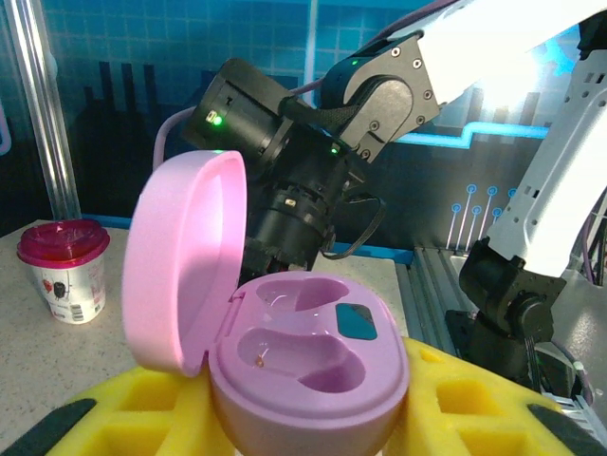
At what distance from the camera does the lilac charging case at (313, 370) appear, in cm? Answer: approx. 7.1 centimeters
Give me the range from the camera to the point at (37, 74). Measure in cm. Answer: approx. 66.5 centimeters
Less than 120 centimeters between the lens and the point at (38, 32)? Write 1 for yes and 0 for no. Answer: 1
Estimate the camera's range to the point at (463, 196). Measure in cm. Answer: approx. 66.9 centimeters
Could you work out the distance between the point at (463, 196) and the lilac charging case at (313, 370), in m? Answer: approx. 0.669 meters
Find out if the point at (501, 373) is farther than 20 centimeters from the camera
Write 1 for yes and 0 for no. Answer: 1
